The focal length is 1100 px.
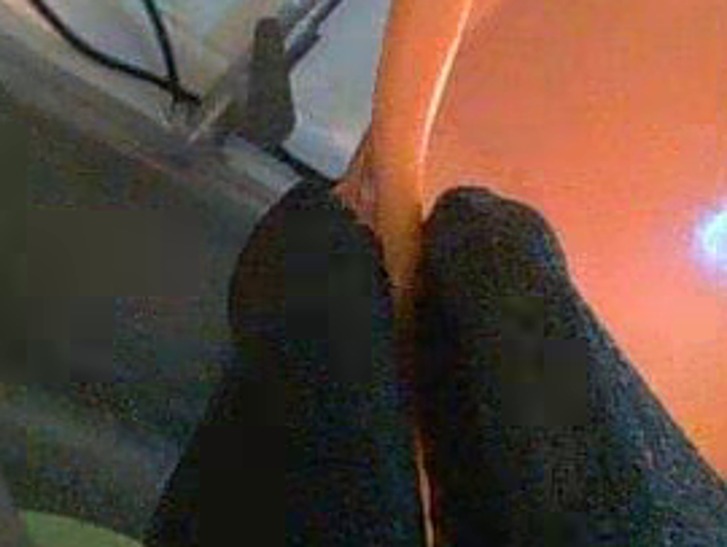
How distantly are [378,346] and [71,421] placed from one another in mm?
553

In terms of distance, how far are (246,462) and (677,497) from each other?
0.026 metres

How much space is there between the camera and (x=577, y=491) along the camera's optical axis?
6.6 cm

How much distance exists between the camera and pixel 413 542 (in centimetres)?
6.4

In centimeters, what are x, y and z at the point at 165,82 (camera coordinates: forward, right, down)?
(58.8, -11.0, -10.5)

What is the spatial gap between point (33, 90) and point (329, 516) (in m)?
0.445

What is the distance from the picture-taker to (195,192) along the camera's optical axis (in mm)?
569

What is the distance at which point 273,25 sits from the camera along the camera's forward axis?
54.5cm

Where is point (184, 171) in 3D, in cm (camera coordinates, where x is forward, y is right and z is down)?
(56.1, -9.4, -5.3)

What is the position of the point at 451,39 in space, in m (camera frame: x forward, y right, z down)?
(0.100, 0.008, -0.022)

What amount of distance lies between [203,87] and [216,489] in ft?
1.902

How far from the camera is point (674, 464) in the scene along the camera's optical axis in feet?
0.225

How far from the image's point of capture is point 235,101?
0.562m

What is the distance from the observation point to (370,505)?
6.3 centimetres

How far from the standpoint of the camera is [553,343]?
0.075 m

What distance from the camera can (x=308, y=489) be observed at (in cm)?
6.4
